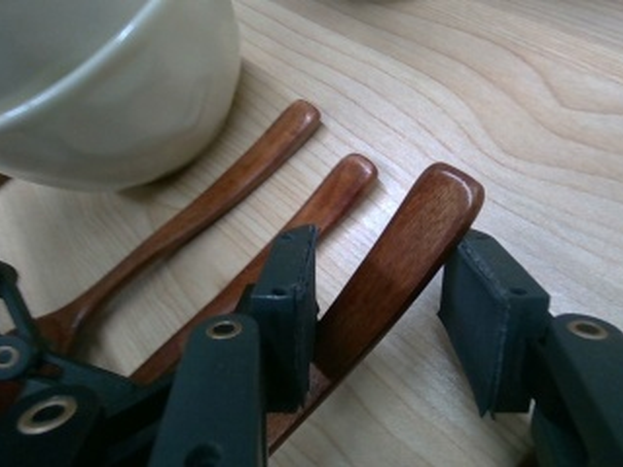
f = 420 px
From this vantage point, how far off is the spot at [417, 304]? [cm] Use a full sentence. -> The distance from the camera to the spot at [417, 304] is 11.9cm.
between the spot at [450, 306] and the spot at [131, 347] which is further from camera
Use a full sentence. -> In this photo, of the spot at [450, 306] and the spot at [131, 347], the more distant one is the spot at [131, 347].
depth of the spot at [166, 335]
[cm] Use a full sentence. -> Seen from the camera, the spot at [166, 335] lies at a depth of 14.6cm.
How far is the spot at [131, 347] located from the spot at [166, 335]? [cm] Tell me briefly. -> Straight-line distance, the spot at [131, 347] to the spot at [166, 335]: 1.4cm.
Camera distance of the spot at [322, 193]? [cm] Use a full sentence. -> The spot at [322, 193] has a depth from the camera of 14.2cm.
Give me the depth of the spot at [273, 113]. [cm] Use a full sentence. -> The range from the camera to the spot at [273, 113] is 17.6cm.
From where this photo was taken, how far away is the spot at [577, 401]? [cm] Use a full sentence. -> The camera is separated from the spot at [577, 401] by 5.3cm.
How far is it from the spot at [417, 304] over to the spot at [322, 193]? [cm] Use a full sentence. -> distance from the spot at [417, 304] to the spot at [322, 193] is roughly 4.9cm
